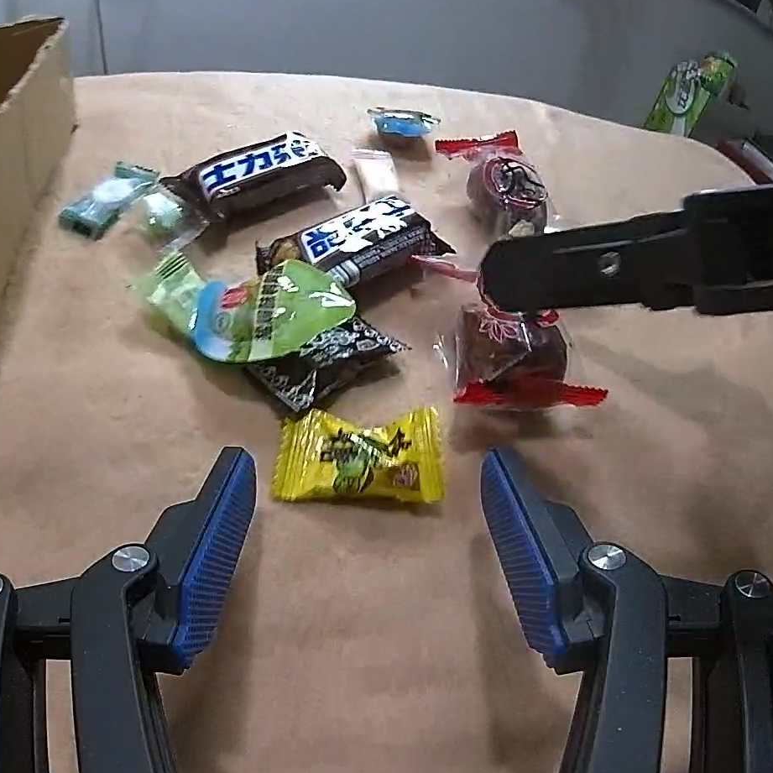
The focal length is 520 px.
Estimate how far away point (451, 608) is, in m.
0.12
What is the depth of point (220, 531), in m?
0.09
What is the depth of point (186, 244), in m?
0.20
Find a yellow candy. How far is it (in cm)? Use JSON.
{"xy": [329, 458], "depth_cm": 14.0}
